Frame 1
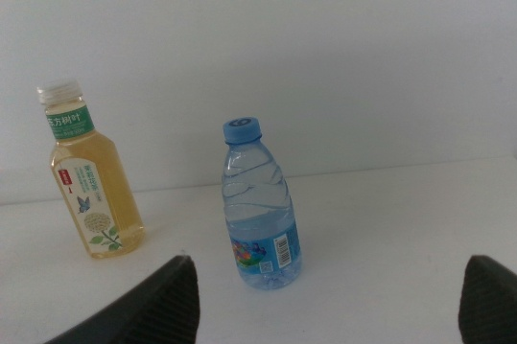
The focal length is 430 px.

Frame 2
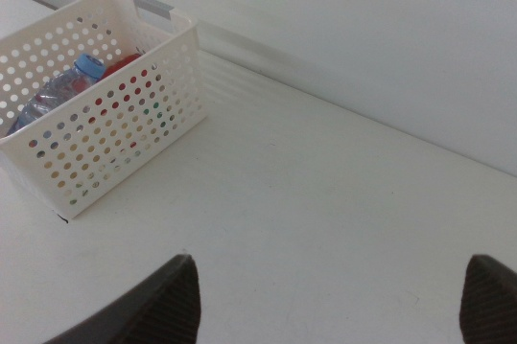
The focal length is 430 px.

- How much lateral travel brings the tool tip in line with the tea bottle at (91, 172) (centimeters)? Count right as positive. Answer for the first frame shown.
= -24.0
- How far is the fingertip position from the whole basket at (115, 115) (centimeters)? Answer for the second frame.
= 44.6
